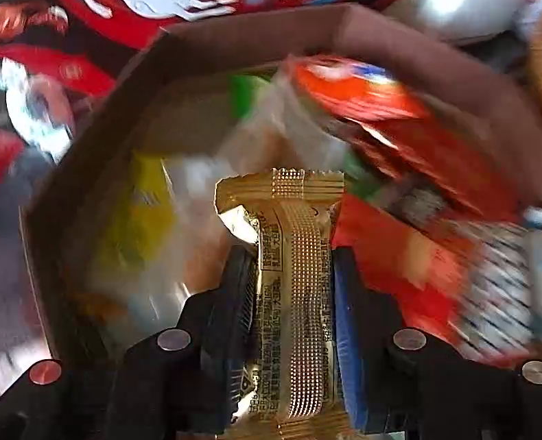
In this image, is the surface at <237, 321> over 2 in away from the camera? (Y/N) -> Y
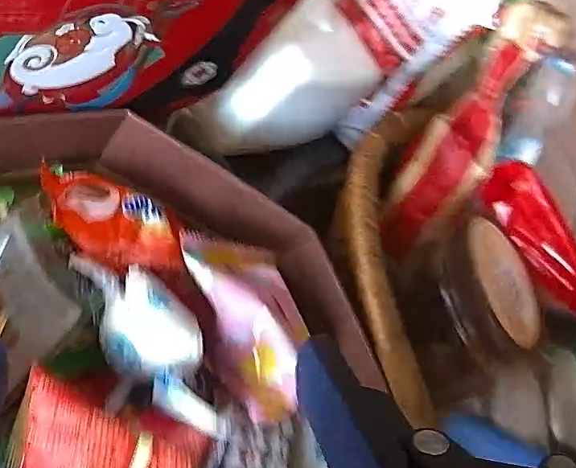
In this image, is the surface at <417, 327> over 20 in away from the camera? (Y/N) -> N
